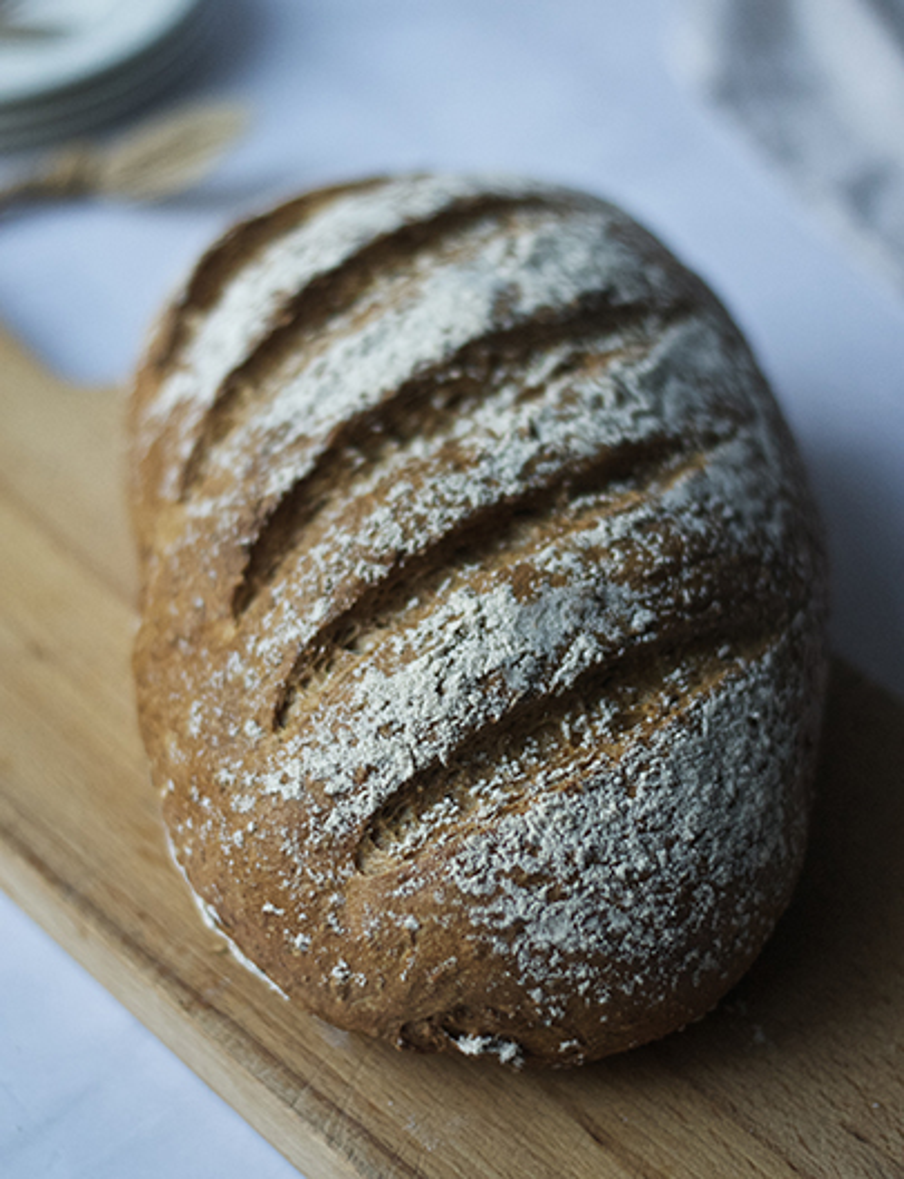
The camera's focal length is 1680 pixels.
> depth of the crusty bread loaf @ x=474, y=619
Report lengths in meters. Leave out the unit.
0.383
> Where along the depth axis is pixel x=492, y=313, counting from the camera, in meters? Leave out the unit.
0.431
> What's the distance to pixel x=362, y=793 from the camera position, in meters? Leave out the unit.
0.375
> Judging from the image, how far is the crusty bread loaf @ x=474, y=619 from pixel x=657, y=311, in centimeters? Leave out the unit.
11.7
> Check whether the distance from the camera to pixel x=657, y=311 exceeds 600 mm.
No.
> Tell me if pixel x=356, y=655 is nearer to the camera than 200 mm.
No.
